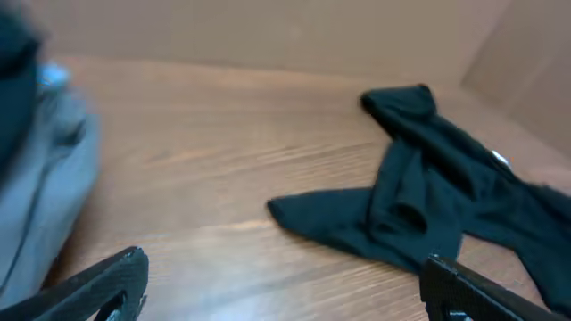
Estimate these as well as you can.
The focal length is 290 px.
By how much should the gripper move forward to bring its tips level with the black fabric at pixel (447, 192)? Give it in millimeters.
311mm
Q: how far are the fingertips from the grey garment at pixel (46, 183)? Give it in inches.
6.6in
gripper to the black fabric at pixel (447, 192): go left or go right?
right
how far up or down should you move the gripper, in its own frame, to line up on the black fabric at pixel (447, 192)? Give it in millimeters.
down by 168mm
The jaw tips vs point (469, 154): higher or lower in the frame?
lower
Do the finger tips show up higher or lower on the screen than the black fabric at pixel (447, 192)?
lower
